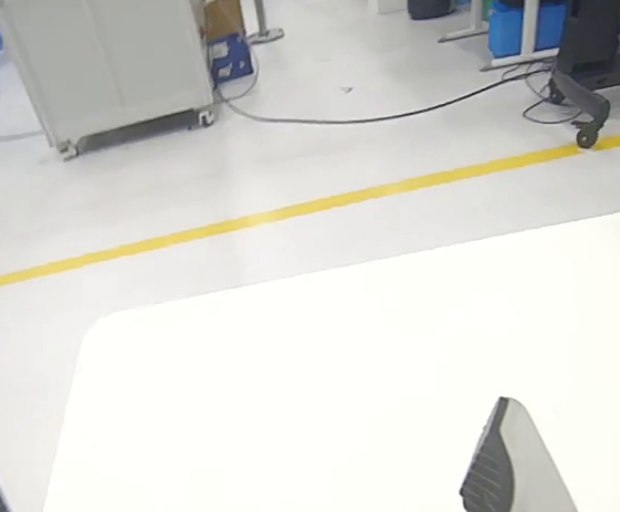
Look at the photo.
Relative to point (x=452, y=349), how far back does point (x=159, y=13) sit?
2.58 meters.

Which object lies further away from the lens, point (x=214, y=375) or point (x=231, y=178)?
Point (x=231, y=178).

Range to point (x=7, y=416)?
1.40 meters.

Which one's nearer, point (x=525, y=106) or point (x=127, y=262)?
Point (x=127, y=262).

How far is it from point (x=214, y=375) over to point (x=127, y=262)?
1.77 meters.

